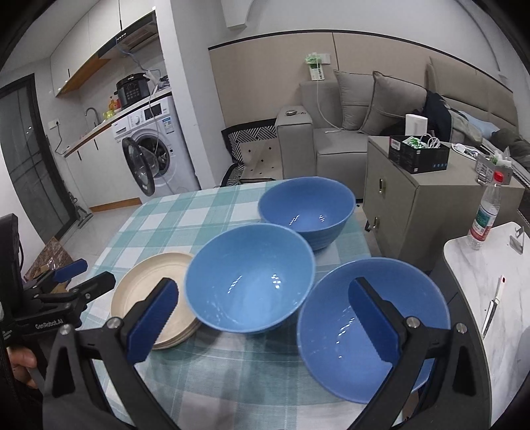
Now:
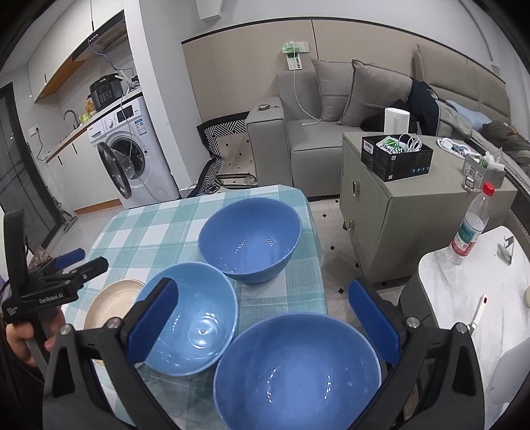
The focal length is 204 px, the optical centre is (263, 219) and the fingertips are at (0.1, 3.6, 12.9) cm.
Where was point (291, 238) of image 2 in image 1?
[345, 210]
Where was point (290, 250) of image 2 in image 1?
[342, 220]
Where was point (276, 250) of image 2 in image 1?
[328, 223]
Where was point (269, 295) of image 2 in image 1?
[323, 263]
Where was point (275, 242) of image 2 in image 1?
[326, 217]
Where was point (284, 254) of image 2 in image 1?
[337, 223]
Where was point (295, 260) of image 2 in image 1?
[343, 234]
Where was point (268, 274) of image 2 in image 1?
[321, 243]
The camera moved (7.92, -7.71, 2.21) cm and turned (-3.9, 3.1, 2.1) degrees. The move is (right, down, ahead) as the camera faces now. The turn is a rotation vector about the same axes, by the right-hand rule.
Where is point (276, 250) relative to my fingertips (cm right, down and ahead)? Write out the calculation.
Same point in image 1: (328, 223)
Lens distortion: small
Corrected for the turn = (328, 223) rotated by (3.9, -3.1, -2.1) degrees = (316, 207)
Parallax in y = 207 - 250 = -43 px
Pixels from centre = 207 - 219 = -12 px
Depth = (focal length · move down - pixels from centre · move ahead) / parallax = (204 · (-7.71) - (-12) · 2.21) / (-43) = (-1572.84 - (-26.52)) / (-43) = -1546.32 / (-43) = 36.0 cm
Right of the camera = (x - centre x) · depth / focal length = (276 - 263) · 36.0 / 204 = 2.3 cm
Down from the camera = (y - centre y) · depth / focal length = (250 - 219) · 36.0 / 204 = 5.5 cm
Offset = (right, down, depth) - fingertips = (2.3, 5.5, 36.0) - (0.1, 3.6, 12.9) = (2.2, 1.9, 23.1) cm
Between the fingers? no
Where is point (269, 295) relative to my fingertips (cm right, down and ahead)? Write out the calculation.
Same point in image 1: (323, 263)
Lens distortion: small
Corrected for the turn = (323, 263) rotated by (3.9, -3.1, -2.1) degrees = (312, 246)
Parallax in y = 246 - 295 = -49 px
Pixels from centre = 246 - 219 = 27 px
Depth = (focal length · move down - pixels from centre · move ahead) / parallax = (204 · (-7.71) - 27 · 2.21) / (-49) = (-1572.84 - 59.67) / (-49) = -1632.51 / (-49) = 33.3 cm
Right of the camera ≈ 1.1 cm
Down from the camera ≈ 13.0 cm
Offset = (right, down, depth) - fingertips = (1.1, 13.0, 33.3) - (0.1, 3.6, 12.9) = (1.0, 9.4, 20.4) cm
Between the fingers? no
